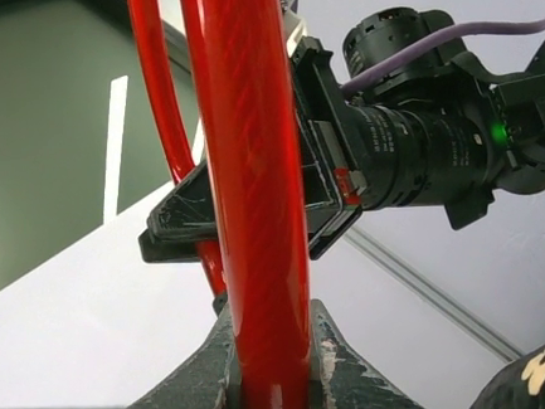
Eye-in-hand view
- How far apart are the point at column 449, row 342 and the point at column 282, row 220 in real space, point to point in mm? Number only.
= 1056
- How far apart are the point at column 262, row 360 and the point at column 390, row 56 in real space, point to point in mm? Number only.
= 269
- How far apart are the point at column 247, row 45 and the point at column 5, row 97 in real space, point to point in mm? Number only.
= 1457
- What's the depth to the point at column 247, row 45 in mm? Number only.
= 81
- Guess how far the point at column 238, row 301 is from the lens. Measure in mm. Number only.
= 93
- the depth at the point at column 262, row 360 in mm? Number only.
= 96
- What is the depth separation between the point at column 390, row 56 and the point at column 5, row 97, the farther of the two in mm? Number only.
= 1036
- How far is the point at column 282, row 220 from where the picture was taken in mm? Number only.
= 88
